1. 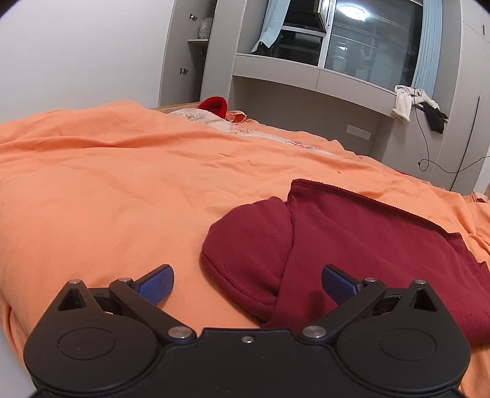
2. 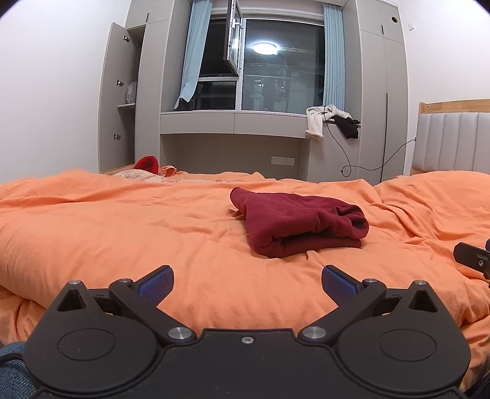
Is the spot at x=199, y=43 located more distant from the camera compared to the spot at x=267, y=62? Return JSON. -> {"estimate": false}
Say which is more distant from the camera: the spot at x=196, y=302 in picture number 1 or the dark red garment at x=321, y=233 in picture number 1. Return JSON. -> {"estimate": "dark red garment at x=321, y=233 in picture number 1"}
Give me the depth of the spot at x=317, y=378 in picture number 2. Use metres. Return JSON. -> {"estimate_m": 0.05}
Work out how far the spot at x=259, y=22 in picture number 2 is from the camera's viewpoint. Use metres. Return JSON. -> {"estimate_m": 2.17}
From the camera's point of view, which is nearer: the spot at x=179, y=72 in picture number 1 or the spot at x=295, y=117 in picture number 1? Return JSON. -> {"estimate": "spot at x=179, y=72 in picture number 1"}
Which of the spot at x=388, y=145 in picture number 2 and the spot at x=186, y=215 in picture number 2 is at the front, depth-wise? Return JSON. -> {"estimate": "spot at x=186, y=215 in picture number 2"}
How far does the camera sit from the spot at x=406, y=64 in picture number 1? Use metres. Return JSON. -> {"estimate_m": 1.73}
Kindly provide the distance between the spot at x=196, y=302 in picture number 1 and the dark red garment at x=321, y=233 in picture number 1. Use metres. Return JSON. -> {"estimate_m": 0.17}
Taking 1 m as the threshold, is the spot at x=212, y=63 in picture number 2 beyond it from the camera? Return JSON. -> {"estimate": true}
